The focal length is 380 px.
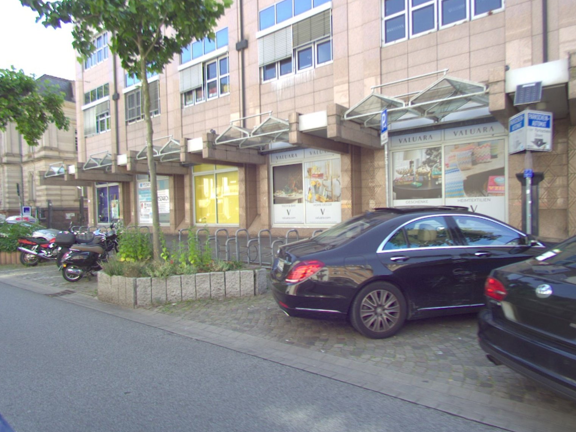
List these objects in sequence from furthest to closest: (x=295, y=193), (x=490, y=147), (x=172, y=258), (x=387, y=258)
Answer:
(x=295, y=193)
(x=490, y=147)
(x=172, y=258)
(x=387, y=258)

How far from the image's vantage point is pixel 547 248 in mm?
3241

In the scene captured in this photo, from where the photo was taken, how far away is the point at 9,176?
1461 inches

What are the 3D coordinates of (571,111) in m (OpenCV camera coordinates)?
(6.67, -2.40, 9.05)

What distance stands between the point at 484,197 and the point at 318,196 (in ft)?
19.0

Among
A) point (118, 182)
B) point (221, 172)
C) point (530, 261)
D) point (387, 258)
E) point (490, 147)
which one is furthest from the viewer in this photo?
point (118, 182)

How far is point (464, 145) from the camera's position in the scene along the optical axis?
38.3 ft

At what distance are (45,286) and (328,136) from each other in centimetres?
804

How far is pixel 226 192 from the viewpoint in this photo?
747 inches

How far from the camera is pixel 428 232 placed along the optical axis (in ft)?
16.4

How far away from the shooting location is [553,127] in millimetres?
7633

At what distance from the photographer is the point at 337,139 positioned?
10.9 meters

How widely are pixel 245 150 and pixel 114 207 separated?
13.7 meters

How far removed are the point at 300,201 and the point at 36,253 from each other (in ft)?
31.4

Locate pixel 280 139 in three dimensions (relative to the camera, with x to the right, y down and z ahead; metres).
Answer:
(-0.28, -2.78, 14.09)

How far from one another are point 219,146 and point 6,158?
34319 mm

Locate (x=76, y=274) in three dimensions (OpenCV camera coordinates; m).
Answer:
(-5.09, 1.36, 8.97)

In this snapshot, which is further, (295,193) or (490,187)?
(295,193)

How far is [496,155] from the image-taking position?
11.2m

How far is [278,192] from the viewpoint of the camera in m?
16.2

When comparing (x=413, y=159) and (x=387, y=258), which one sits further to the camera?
(x=413, y=159)

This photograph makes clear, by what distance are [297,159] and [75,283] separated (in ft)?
30.4

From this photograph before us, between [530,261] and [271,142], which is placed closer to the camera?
[530,261]
